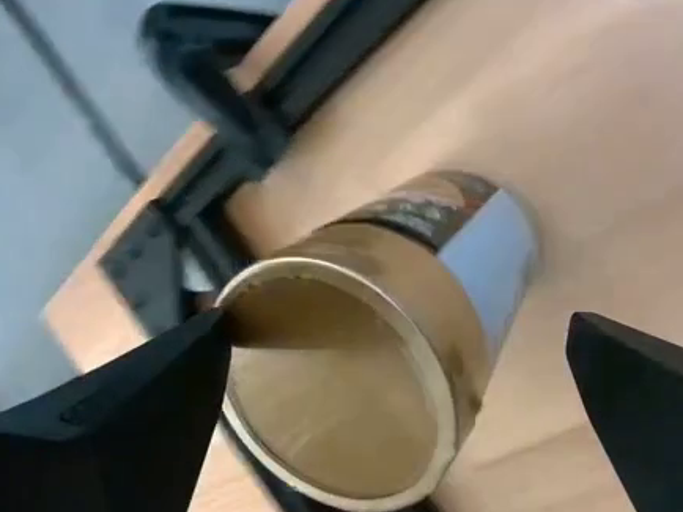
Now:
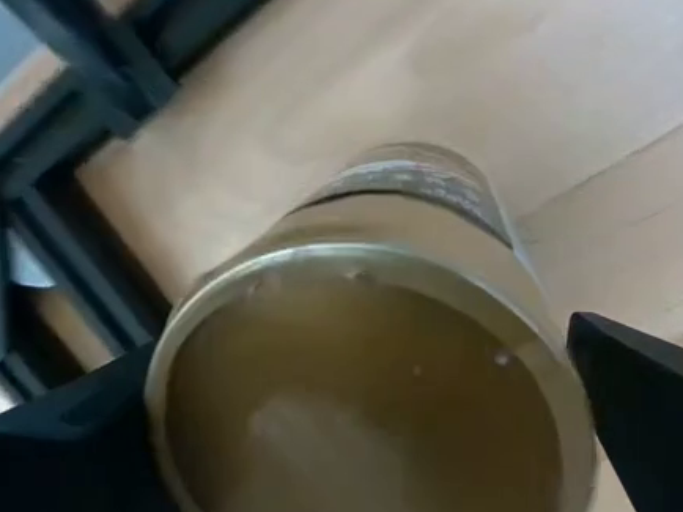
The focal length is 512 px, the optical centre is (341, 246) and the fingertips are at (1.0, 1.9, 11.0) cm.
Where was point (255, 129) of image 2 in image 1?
[354, 166]
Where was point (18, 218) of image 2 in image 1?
[187, 240]
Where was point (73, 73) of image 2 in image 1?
[219, 137]
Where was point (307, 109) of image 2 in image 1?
[394, 148]
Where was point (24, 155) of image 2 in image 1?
[190, 194]
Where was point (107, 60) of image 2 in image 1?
[240, 128]
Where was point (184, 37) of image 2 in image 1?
[298, 102]
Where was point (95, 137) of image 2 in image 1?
[235, 181]
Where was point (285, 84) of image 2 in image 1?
[377, 129]
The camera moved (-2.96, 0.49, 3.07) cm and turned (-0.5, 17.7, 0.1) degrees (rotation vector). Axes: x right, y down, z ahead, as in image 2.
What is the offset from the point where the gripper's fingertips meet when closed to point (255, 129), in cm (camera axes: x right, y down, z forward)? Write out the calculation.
Same point in image 1: (354, 166)
Lens distortion: small
Without the rotation = (354, 166) rotated by (0.5, -17.7, -0.1) degrees = (192, 158)
Parallax in x = 192 − 255 = -63 px
Pixels from centre = 192 − 341 = -149 px
Depth = (focal length × move right − pixels from centre × move ahead) / parallax = (512 × (-2.96) − (-149) × 3.07) / (-63) = (-1515.52 − (-457.43)) / (-63) = -1058.09 / (-63) = 16.8 cm
Right of the camera = (x − centre x) × depth / focal length = (255 − 341) × 16.8 / 512 = -2.8 cm
Down from the camera = (y − centre y) × depth / focal length = (129 − 246) × 16.8 / 512 = -3.8 cm
From the fingertips = (right, down, depth) − fingertips = (-2.8, -3.8, 16.8) − (1.0, 1.9, 11.0) = (-3.8, -5.7, 5.8) cm
Between the fingers? no
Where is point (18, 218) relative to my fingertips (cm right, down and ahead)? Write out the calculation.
Same point in image 1: (187, 240)
Lens distortion: small, but the parallax is too slight for a reliable depth
Estimated depth ≈ 17.5 cm
Right of the camera ≈ -11.2 cm
Down from the camera ≈ -1.0 cm
From the fingertips = (right, down, depth) − fingertips = (-11.2, -1.0, 17.5) − (1.0, 1.9, 11.0) = (-12.2, -2.9, 6.5) cm
Between the fingers? no
